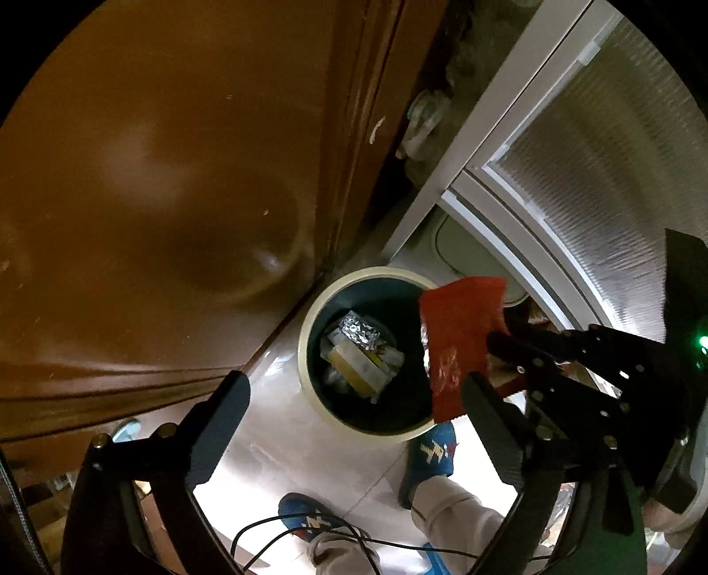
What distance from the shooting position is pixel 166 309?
12.7cm

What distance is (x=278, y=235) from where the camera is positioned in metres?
0.194

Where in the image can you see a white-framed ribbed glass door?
[598,155]

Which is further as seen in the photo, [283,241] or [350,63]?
[283,241]

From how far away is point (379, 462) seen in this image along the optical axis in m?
0.527

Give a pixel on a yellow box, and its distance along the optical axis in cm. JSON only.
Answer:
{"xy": [354, 365], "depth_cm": 46.1}

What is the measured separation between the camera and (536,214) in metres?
0.180

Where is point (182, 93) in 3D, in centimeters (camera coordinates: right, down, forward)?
(-4.9, -6.0, 5.1)

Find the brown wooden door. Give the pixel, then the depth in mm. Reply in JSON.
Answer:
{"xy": [155, 177], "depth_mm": 67}

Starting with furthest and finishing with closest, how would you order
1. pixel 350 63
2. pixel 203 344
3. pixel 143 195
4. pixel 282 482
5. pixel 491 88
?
pixel 282 482, pixel 203 344, pixel 491 88, pixel 350 63, pixel 143 195

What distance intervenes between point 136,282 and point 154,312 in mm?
32

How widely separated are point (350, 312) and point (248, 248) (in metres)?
0.348

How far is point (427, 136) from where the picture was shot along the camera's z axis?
210 mm

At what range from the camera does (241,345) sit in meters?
0.316

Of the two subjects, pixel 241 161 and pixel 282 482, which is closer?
pixel 241 161

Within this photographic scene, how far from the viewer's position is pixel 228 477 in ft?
1.541

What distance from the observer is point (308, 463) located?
0.508 metres

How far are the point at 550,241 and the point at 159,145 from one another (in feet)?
0.841

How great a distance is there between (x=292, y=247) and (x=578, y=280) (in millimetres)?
261

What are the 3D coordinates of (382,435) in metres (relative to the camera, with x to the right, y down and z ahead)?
(0.039, 0.169, 0.308)
